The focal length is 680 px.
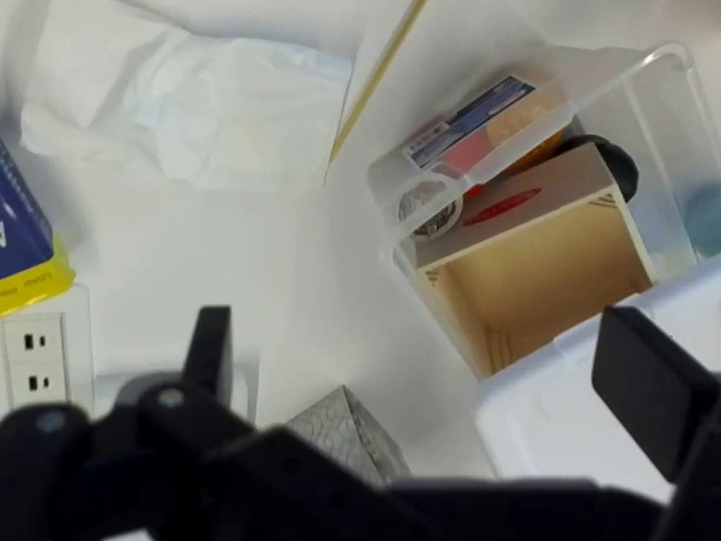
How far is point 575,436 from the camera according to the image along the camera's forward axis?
0.50 metres

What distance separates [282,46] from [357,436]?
0.31 metres

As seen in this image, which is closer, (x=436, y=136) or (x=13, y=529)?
(x=13, y=529)

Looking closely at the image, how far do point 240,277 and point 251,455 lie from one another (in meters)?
0.41

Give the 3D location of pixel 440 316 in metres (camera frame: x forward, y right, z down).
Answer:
(0.508, 0.058, 0.034)

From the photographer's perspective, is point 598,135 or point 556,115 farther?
point 598,135

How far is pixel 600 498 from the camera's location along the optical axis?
10.0cm

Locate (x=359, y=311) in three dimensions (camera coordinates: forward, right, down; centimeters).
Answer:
(55.0, -0.2, 3.3)

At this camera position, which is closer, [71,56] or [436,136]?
[71,56]

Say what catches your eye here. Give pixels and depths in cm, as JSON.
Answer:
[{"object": "wooden stick", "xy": [399, 32], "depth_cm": 43.9}]

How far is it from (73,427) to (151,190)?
35.9 cm

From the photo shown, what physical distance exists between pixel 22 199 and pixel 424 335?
13.38 inches

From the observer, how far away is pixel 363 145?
47.4 centimetres

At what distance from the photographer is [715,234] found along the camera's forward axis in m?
0.55

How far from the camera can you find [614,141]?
531mm

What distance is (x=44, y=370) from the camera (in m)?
0.48

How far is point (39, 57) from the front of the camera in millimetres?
372

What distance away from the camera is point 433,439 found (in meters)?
0.66
